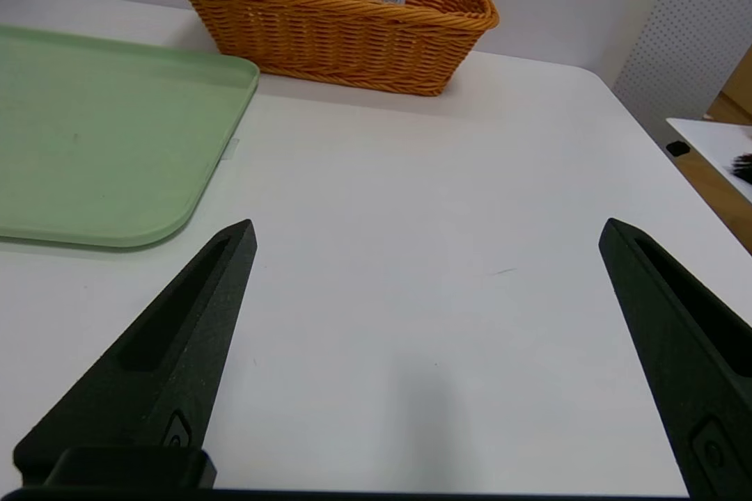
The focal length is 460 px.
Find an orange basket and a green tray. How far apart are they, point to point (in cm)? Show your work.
Orange basket: pixel (370, 44), depth ≈ 41.6 cm
Green tray: pixel (88, 122), depth ≈ 34.0 cm
Offset across the image ≈ 23.1 cm
Depth offset = 41.6 - 34.0 = 7.6 cm
Distance = sqrt(offset across the image^2 + depth offset^2) = sqrt(23.1^2 + 7.6^2) = 24.3 cm
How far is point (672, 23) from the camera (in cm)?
121.2
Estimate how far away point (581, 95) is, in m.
0.54
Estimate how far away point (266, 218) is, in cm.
29.4
